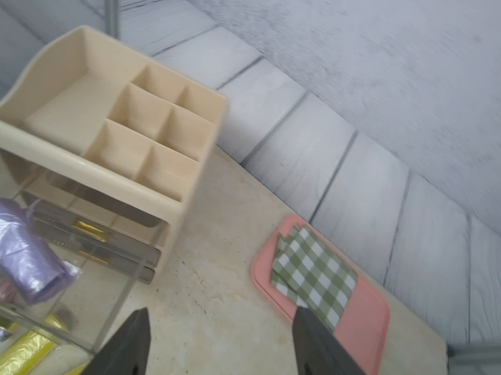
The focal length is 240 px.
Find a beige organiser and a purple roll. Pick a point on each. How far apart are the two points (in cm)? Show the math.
Beige organiser: pixel (97, 95), depth: about 29.0 cm
Purple roll: pixel (40, 275), depth: about 21.7 cm
Difference in the image plane: about 17.7 cm
Depth difference = 29.0 - 21.7 = 7.3 cm
Straight-line distance = sqrt(difference in the image plane^2 + depth difference^2) = sqrt(17.7^2 + 7.3^2) = 19.1 cm
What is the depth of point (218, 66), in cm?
59.7
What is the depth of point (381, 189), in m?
0.51
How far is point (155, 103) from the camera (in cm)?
27.3
